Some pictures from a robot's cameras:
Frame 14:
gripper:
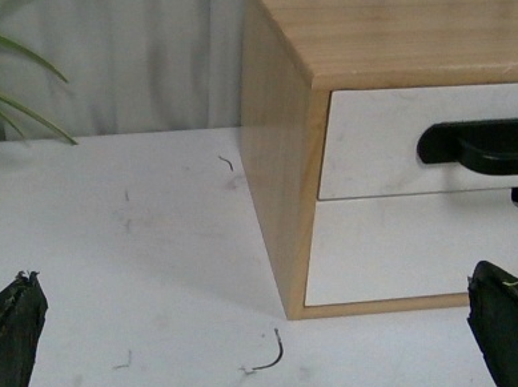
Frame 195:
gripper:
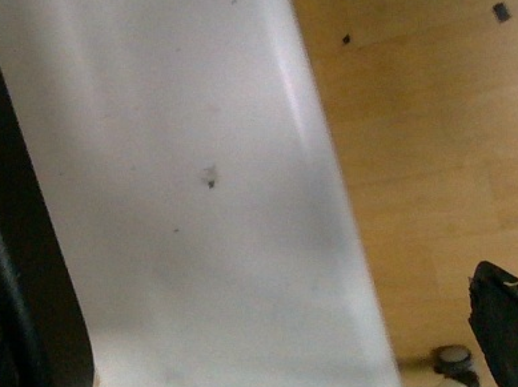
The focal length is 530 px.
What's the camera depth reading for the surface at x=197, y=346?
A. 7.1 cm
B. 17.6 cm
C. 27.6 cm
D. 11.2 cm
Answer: C
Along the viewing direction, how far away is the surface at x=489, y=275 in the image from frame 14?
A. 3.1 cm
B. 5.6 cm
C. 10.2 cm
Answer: C
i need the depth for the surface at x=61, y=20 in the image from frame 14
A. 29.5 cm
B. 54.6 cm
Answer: B
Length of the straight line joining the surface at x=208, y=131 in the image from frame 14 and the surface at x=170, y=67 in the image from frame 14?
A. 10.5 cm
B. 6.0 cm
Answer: A
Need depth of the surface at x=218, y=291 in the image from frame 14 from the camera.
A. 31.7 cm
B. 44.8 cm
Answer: B
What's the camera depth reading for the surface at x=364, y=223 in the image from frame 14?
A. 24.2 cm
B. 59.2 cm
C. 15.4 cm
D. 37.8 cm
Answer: D
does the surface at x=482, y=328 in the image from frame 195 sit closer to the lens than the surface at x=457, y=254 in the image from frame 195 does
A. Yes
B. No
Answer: A
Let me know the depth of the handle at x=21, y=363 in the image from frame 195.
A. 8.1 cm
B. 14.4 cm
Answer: A
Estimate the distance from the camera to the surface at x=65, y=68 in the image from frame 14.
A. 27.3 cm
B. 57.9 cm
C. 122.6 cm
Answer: B
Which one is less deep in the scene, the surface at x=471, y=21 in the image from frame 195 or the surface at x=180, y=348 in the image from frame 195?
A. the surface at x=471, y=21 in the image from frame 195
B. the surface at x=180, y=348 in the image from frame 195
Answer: B
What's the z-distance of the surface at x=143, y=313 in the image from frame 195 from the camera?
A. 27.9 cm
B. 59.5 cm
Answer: A
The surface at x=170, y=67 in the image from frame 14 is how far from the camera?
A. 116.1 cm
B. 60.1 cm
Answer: B
